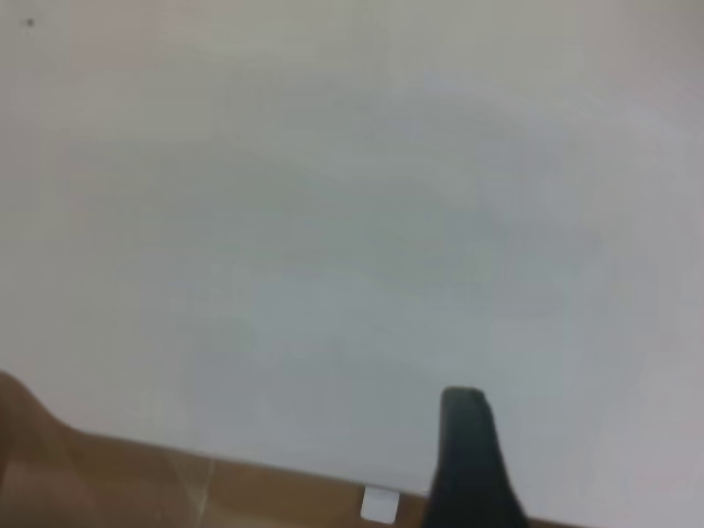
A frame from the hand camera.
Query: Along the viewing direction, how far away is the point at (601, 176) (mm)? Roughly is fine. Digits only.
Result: 471
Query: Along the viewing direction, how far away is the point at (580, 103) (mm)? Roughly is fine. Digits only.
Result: 491
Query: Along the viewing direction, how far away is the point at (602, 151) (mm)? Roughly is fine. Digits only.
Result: 478
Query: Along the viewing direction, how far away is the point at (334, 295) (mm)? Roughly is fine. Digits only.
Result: 428
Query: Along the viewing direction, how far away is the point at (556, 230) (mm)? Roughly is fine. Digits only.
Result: 455
